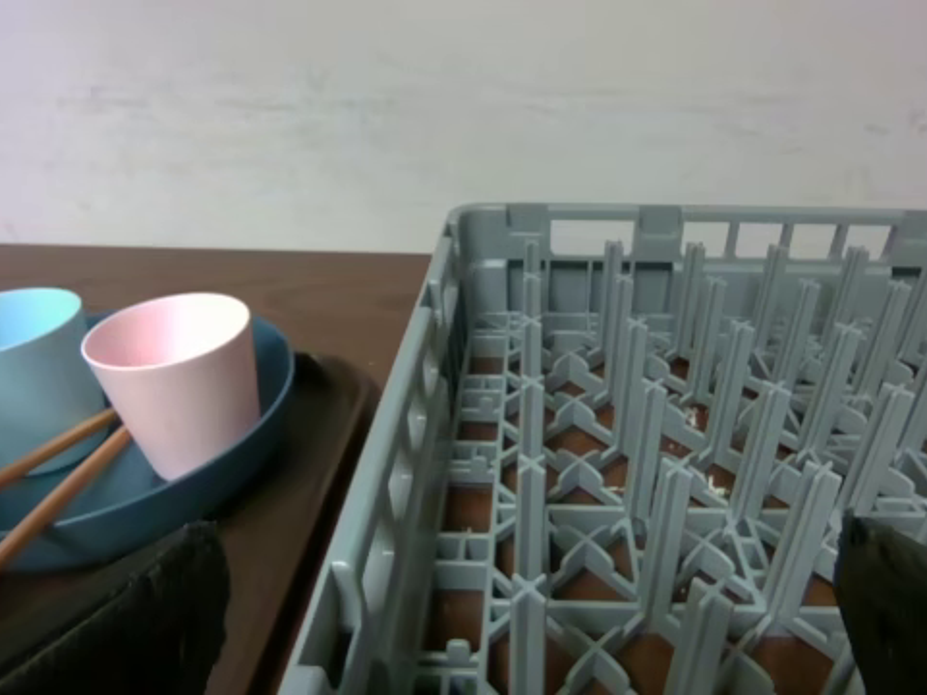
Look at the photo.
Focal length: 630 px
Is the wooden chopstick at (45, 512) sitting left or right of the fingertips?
Left.

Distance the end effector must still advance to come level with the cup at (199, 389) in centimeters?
About 18.6 centimeters.

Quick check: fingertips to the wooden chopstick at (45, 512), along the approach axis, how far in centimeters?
About 12.9 centimeters.

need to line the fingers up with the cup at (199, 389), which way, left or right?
Left.

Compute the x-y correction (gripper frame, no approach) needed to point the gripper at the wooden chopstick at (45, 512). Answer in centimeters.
Left 19.4 centimeters, down 9.7 centimeters.

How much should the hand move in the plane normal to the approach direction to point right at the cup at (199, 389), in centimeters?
Left 15.1 centimeters, down 7.0 centimeters.

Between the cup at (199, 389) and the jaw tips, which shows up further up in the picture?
The cup at (199, 389).

